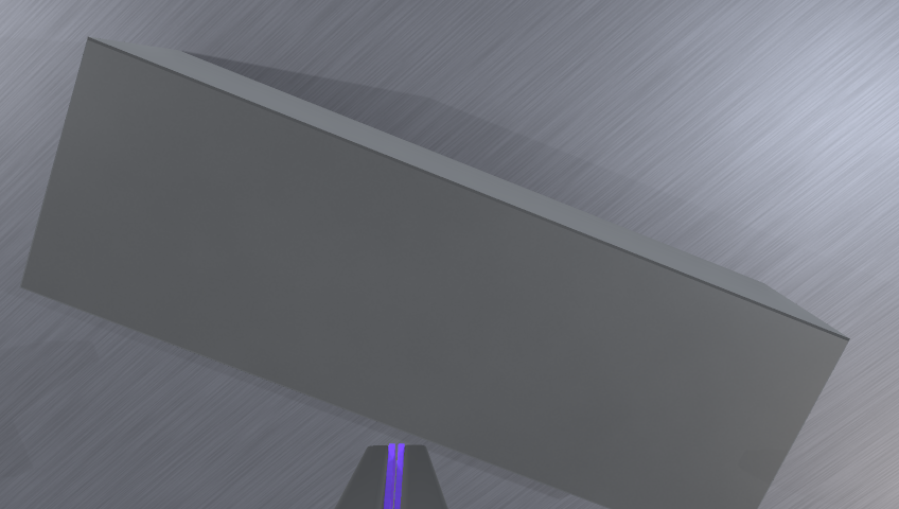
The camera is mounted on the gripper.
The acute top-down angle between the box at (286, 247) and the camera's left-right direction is 21 degrees.
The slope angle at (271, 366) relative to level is 0 degrees.
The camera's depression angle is 78 degrees.
